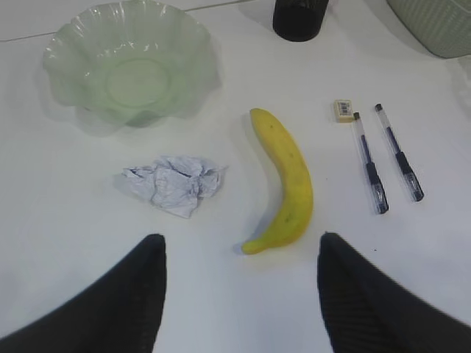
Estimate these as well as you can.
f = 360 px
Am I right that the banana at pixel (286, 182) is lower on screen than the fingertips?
No.
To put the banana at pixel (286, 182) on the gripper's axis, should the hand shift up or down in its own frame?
You'd move down.
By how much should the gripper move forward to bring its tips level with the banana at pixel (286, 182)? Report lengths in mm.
284 mm forward.
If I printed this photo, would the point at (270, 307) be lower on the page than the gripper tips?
Yes.
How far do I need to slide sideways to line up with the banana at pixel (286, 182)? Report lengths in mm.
My estimate is 55 mm right.
